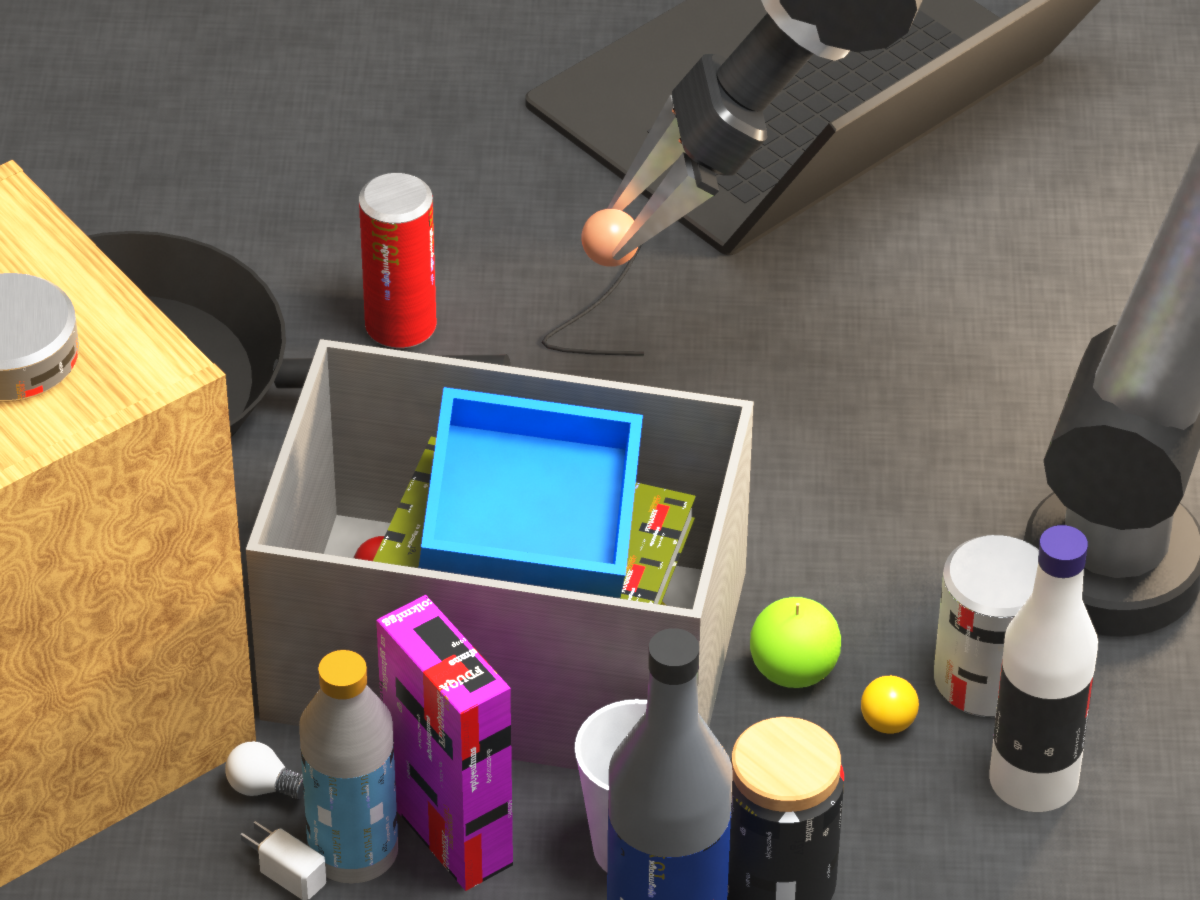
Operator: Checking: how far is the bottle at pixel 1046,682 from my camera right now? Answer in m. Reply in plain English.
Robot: About 2.64 m.
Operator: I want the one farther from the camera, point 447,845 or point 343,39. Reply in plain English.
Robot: Farther: point 343,39
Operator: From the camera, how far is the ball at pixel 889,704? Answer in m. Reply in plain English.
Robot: Estimated at 2.75 m.
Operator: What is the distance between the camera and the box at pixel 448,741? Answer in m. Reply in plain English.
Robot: The camera is 2.59 m from the box at pixel 448,741.
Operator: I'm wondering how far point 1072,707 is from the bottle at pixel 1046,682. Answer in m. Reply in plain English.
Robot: I get 0.03 m.
